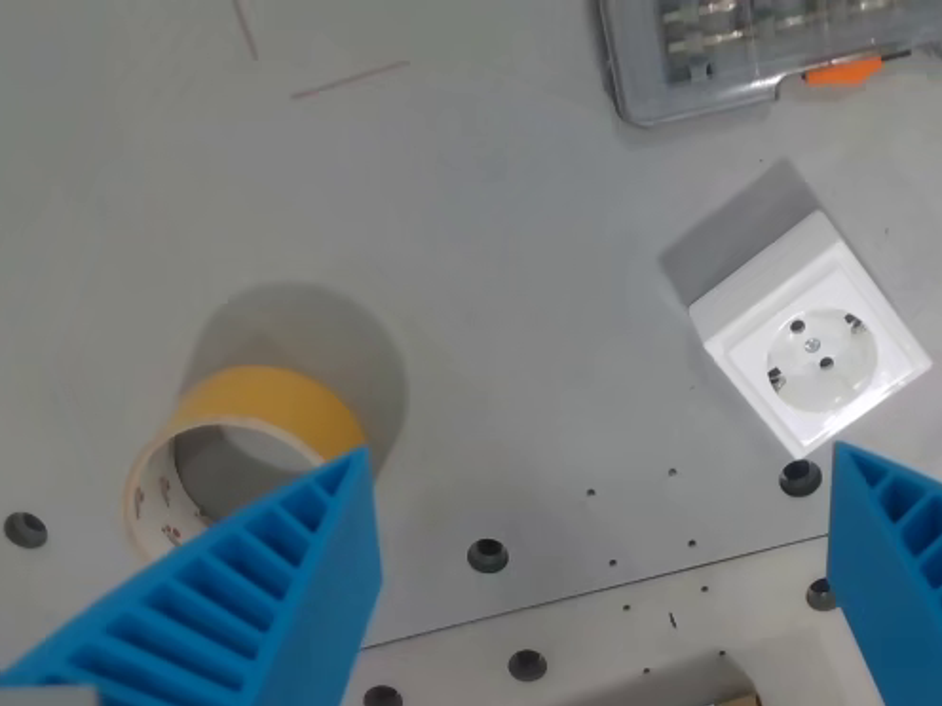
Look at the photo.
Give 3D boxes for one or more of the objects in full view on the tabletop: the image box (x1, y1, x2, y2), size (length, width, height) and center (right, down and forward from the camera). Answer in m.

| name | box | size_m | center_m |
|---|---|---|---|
| white power socket | [689, 213, 931, 459] | [0.063, 0.061, 0.051] | [0.127, -0.010, 0.429] |
| yellow tape roll | [123, 366, 367, 560] | [0.089, 0.053, 0.048] | [-0.094, 0.039, 0.467] |

